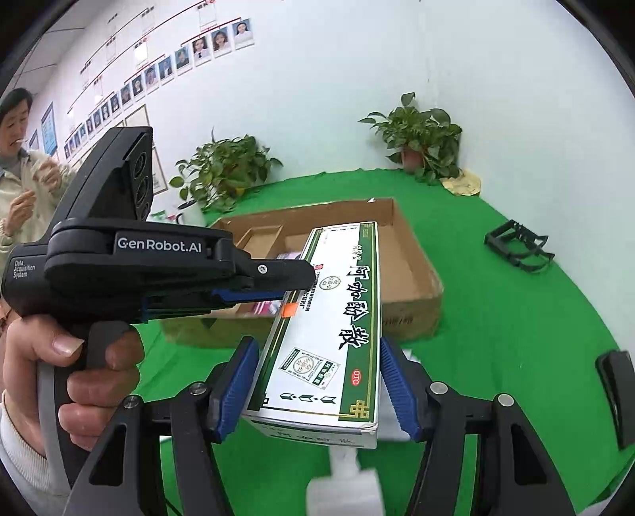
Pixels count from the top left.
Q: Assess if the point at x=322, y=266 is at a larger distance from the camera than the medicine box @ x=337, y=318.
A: Yes.
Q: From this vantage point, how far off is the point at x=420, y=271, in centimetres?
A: ~36.6cm.
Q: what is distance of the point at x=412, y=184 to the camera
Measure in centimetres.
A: ~89.6cm.
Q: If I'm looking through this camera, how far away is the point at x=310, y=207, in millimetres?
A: ~581mm.
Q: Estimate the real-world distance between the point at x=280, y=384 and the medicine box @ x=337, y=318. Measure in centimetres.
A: ~4.9cm.
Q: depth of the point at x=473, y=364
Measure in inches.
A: ~10.5in.
